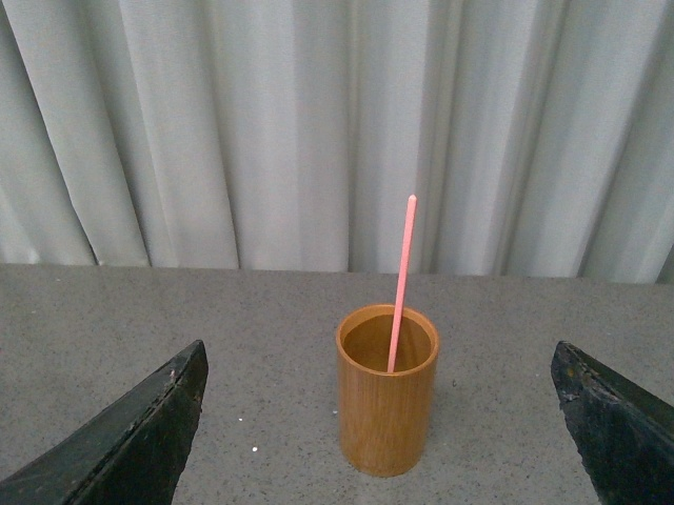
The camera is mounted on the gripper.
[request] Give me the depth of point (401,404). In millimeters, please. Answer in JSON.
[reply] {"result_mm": 314}
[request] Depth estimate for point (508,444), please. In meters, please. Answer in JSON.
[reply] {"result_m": 0.391}
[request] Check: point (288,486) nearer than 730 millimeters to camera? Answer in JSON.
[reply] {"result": true}
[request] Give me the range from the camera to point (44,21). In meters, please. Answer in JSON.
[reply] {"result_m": 0.468}
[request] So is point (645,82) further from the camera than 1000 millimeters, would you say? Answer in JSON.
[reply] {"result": false}
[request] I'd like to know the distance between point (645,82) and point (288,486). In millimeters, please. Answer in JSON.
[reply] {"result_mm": 600}
